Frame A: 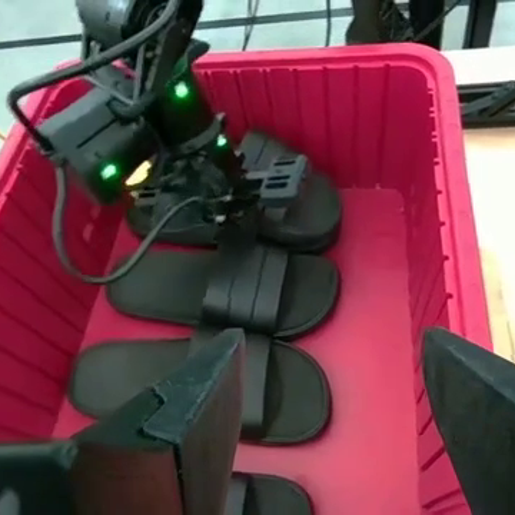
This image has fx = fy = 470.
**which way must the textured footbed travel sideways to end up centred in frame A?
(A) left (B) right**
(B) right

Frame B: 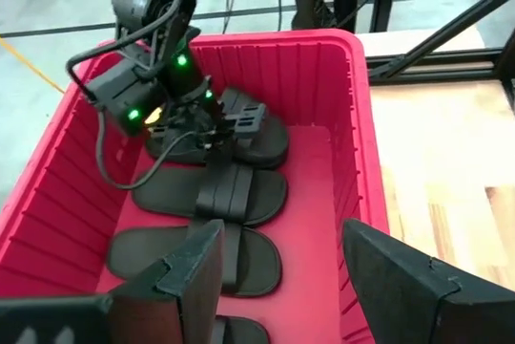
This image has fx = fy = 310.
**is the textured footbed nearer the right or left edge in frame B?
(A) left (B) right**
(A) left

